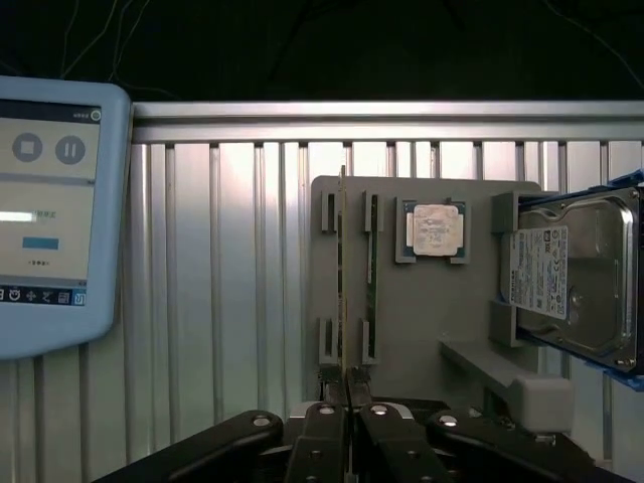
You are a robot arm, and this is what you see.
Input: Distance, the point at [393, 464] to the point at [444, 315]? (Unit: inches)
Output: 11.4 inches.
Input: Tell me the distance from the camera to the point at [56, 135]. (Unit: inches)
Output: 12.7 inches.
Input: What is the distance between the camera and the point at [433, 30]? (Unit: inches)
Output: 46.8 inches.
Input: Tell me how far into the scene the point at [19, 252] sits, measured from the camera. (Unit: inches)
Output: 12.5 inches.
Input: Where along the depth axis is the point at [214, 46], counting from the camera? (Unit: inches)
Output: 46.3 inches.
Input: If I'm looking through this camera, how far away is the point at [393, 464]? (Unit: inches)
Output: 3.1 inches.
